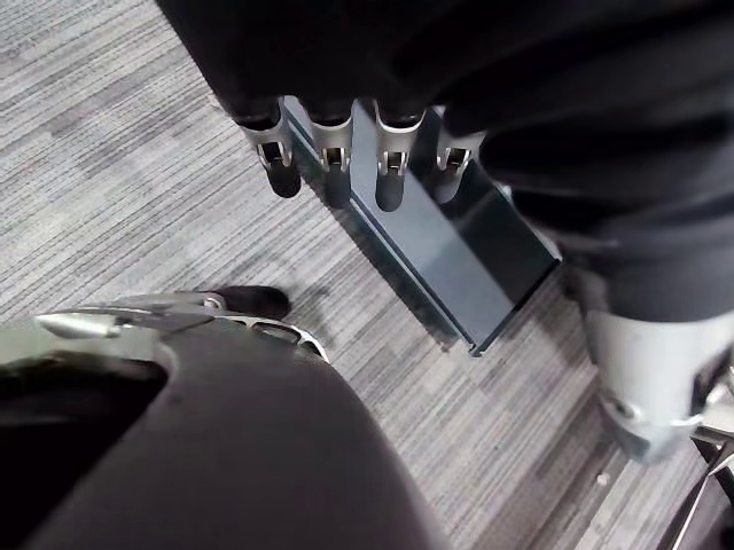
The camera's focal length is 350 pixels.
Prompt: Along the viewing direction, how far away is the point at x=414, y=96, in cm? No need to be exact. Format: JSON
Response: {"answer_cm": 7}

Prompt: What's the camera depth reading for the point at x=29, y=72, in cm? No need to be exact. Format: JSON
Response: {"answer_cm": 53}

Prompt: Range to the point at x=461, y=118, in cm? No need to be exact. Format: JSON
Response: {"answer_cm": 7}

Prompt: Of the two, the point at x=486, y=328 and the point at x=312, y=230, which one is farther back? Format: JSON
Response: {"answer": "point at x=312, y=230"}

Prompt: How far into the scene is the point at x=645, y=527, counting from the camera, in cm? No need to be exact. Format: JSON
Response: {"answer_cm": 82}

